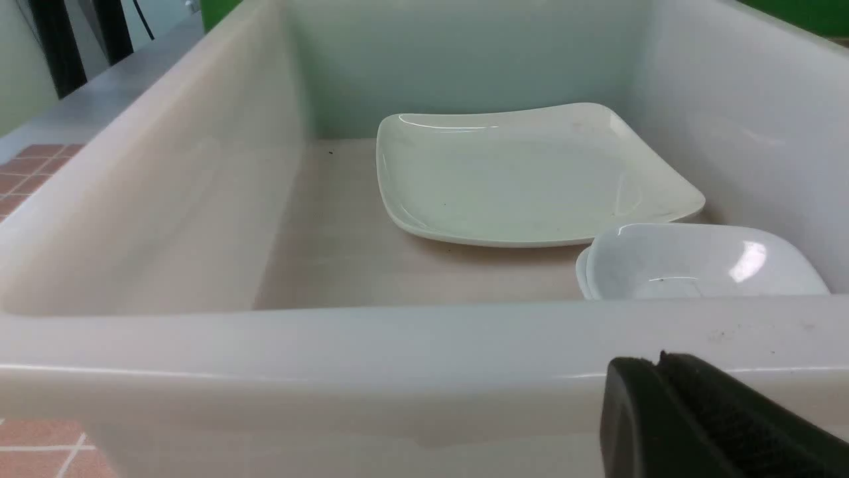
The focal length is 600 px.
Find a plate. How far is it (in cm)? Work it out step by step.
Location: (528, 178)
Edges: (379, 185), (672, 168)
Apparent size = sqrt((672 - 379)^2 + (185 - 168)^2) = 293 px
Physical size ≈ 23.4 cm
Depth = focal length * physical size / apparent size = 600 * 23.4 / 293 = 47.9 cm
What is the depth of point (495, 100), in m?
0.593
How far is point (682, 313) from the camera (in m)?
0.144
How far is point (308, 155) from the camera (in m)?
0.565
